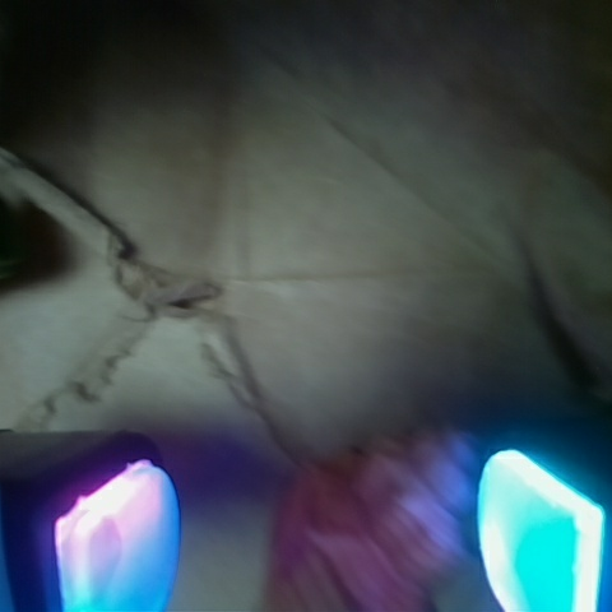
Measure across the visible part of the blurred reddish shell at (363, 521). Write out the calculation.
True size ≈ 3.8 cm
Edge pixels: (276, 521), (463, 521)
Size in the image = 463 − 276 = 187 px
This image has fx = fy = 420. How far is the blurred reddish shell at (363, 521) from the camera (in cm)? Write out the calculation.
Distance from the camera = focal length × true size ÷ size in the image = 420 × 3.8 ÷ 187 = 8.5 cm
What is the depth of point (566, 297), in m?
0.086
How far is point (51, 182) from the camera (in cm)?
8.2
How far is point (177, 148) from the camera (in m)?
0.087
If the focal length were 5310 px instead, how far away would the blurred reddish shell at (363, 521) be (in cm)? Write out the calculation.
Distance from the camera = focal length × true size ÷ size in the image = 5310 × 3.8 ÷ 187 = 107.9 cm
